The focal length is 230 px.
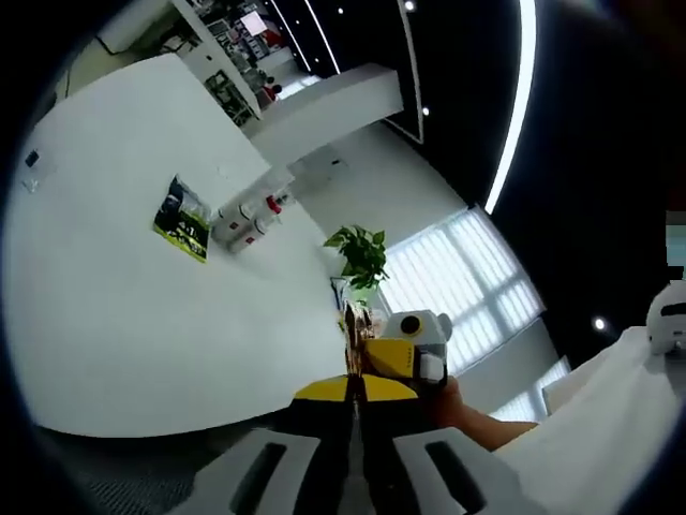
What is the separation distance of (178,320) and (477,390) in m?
2.808

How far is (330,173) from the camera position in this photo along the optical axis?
3287mm

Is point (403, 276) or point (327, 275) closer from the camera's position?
point (327, 275)

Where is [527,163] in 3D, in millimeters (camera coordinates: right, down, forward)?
(1807, -1119, 1622)

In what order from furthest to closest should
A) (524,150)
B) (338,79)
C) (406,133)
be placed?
(406,133), (338,79), (524,150)

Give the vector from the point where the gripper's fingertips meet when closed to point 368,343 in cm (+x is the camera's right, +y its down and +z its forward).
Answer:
(1.1, -0.7, 0.6)

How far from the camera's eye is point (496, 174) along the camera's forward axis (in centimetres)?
177.8

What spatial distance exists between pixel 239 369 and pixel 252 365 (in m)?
0.033

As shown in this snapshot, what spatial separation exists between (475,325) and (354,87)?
323.5cm

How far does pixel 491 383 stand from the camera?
2055 mm

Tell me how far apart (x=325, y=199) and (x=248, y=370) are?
10.229 ft

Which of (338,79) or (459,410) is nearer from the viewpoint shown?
(459,410)

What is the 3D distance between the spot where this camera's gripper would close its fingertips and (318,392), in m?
0.037

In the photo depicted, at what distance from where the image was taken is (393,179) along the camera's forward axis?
3.057 metres

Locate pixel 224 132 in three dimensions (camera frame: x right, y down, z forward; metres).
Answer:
(-0.494, -0.534, 0.644)

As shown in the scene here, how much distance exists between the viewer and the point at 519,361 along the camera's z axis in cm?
204.2

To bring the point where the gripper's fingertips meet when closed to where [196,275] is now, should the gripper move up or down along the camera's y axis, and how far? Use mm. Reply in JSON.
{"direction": "up", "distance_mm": 45}

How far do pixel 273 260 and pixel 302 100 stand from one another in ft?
8.835

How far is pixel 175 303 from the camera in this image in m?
0.221

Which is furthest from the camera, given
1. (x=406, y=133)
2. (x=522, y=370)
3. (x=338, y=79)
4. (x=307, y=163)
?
(x=307, y=163)

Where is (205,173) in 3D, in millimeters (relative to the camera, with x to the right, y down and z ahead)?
(-354, -236, 420)

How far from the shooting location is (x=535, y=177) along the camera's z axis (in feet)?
5.370

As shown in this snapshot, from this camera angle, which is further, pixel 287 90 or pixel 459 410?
pixel 287 90

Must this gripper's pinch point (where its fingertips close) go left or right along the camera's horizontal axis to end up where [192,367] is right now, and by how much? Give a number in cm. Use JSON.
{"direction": "left", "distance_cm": 18.7}

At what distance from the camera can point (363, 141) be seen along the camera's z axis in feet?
11.137

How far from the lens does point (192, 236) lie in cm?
30.5

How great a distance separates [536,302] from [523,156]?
5.858 ft
